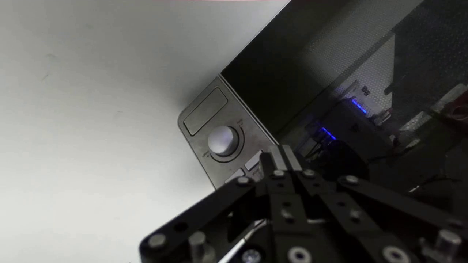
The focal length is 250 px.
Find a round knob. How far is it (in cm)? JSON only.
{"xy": [222, 141], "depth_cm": 25.1}
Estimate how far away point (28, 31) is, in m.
0.180
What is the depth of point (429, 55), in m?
0.199
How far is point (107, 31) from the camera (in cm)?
20.7
